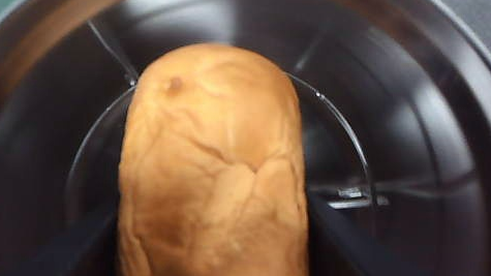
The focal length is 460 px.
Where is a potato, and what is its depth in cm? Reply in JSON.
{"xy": [212, 198], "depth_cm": 9.3}
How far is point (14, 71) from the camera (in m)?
0.120
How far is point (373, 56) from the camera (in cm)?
12.6
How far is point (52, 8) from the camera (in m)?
0.117
